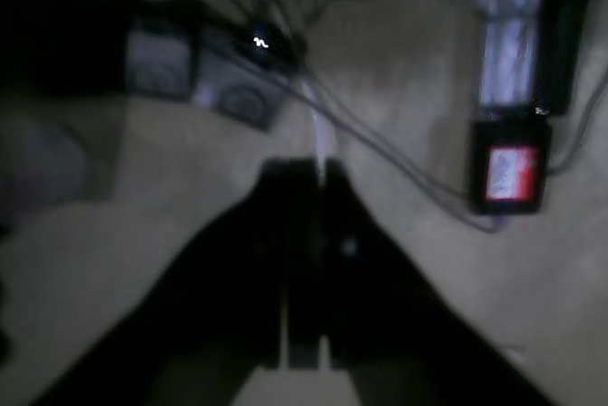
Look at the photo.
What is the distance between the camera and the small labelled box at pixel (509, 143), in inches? 24.4 inches
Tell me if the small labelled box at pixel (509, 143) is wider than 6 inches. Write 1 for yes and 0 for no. 0
